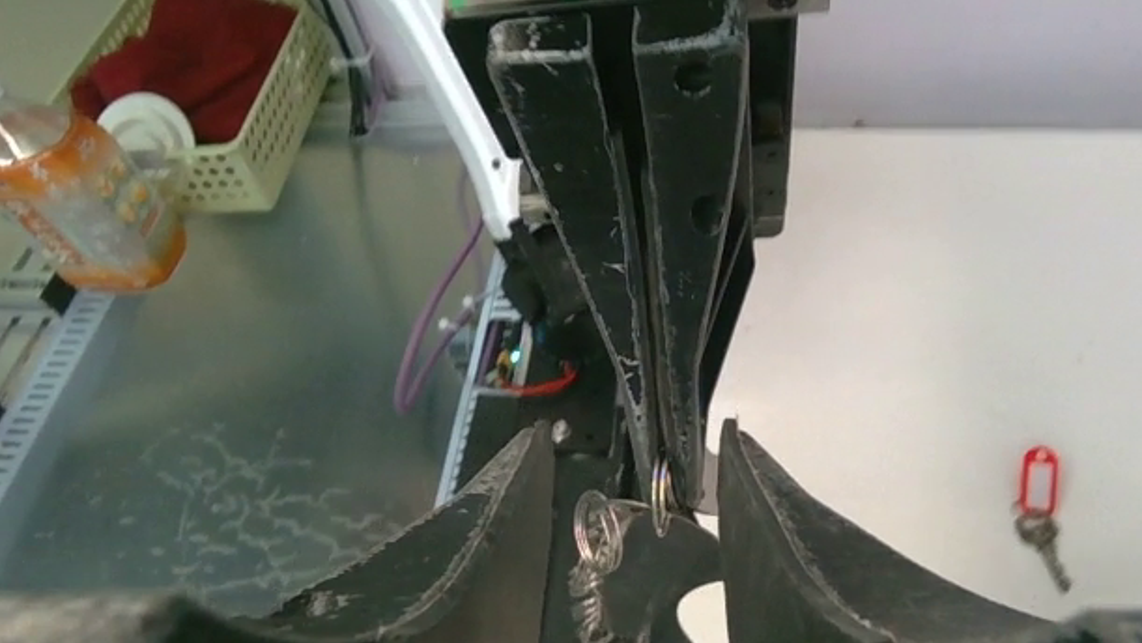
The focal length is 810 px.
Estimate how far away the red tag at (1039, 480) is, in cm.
54.4
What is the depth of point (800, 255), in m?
0.67
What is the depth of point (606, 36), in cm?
16.0
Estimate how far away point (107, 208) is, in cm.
62.0
